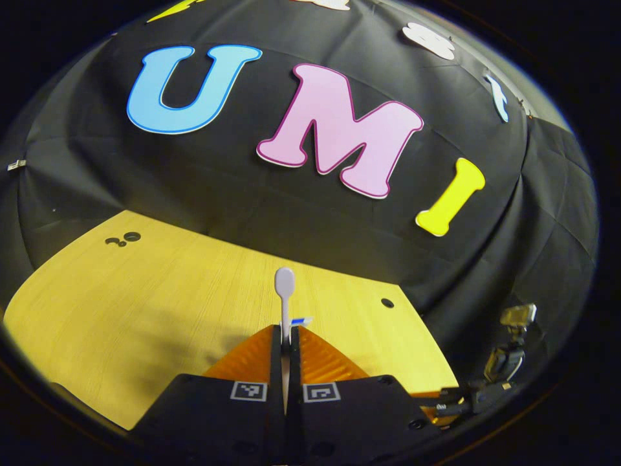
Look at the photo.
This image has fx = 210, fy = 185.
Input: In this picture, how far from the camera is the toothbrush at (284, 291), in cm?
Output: Roughly 13.4 cm from the viewpoint.
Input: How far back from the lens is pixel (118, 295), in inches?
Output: 10.2 in, roughly.
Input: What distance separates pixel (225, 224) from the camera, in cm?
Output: Somewhere near 54.9 cm.
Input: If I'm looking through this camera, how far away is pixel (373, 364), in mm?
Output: Pixel (373, 364) sits about 363 mm away.
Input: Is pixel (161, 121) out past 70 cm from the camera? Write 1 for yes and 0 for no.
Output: 0
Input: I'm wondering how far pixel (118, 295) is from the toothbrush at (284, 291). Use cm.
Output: roughly 39.1 cm
